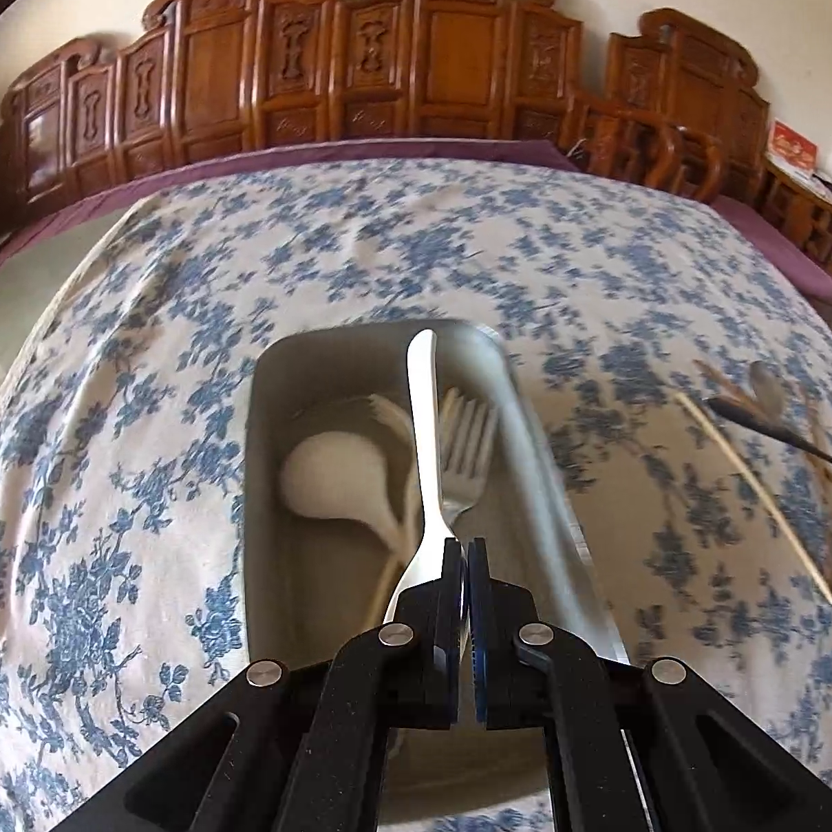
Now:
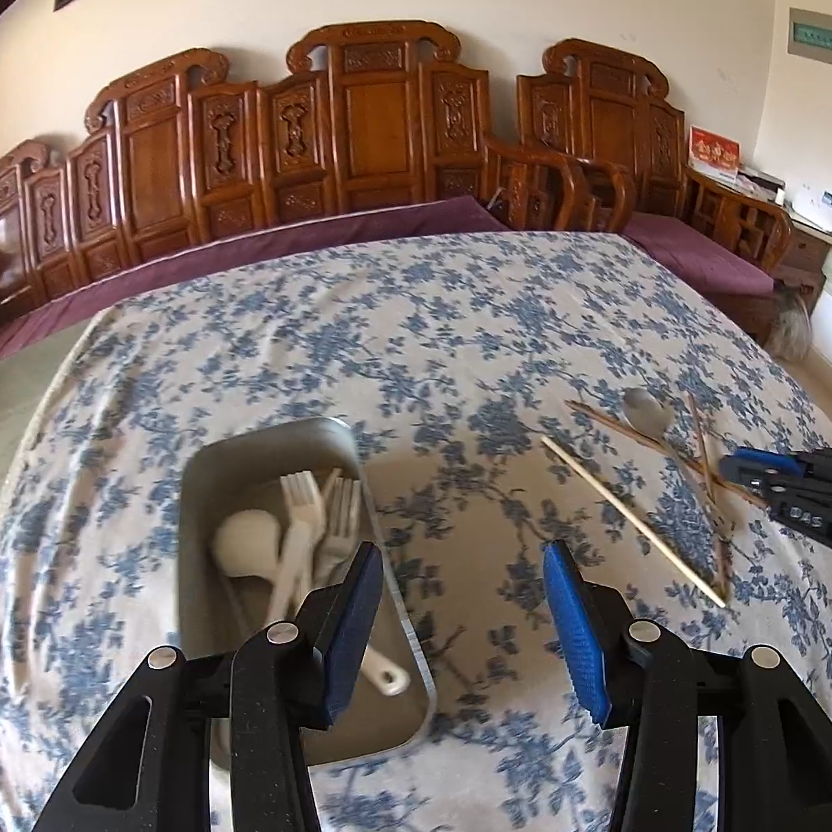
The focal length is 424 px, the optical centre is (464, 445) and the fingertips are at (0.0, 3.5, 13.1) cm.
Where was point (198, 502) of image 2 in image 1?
[269, 409]
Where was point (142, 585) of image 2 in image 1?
[171, 518]
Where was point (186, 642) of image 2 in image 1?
[245, 603]
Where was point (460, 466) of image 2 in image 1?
[597, 410]
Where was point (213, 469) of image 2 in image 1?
[291, 367]
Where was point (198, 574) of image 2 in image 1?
[263, 510]
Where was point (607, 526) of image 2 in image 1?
[742, 502]
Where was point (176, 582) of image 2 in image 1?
[224, 517]
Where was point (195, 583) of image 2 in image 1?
[259, 521]
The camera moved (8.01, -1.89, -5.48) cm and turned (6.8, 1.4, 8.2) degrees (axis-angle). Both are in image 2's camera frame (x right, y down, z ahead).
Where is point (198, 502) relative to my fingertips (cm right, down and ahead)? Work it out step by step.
Match in image 1: (269, 409)
Lens distortion: too large to triangulate
Depth by eye ≈ 24.5 cm
Right of the camera ≈ -18.0 cm
Down from the camera ≈ 3.8 cm
Offset = (right, down, depth) - fingertips = (-18.0, 3.8, 24.5) - (0.0, 3.5, 13.1) = (-18.0, 0.3, 11.4) cm
Is that point where the fingertips would close? no
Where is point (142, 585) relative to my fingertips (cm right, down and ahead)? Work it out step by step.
Match in image 1: (171, 518)
Lens distortion: too large to triangulate
Depth by eye ≈ 22.9 cm
Right of the camera ≈ -23.3 cm
Down from the camera ≈ 10.2 cm
Offset = (right, down, depth) - fingertips = (-23.3, 10.2, 22.9) - (0.0, 3.5, 13.1) = (-23.3, 6.7, 9.8) cm
Is that point where the fingertips would close? no
